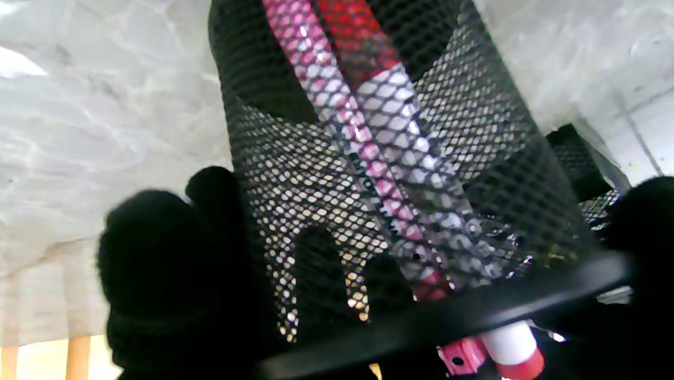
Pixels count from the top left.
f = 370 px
If I drew a straight line from the spot at pixel column 585, row 80 to the pink pen seen at column 319, row 75, how long would it be? Measure in centimetres. Round it. Answer: 18 centimeters
Where along the depth axis is the spot at pixel column 72, row 319, counting from the camera? Measure in centimetres. Round it. Answer: 33 centimeters
Camera distance of the pink pen seen at column 319, row 75? Measure in centimetres. Round it. Answer: 7 centimeters
Could you check if the spot at pixel column 29, row 21 is closer to the camera than 14 centimeters? Reply YES or NO. Answer: YES
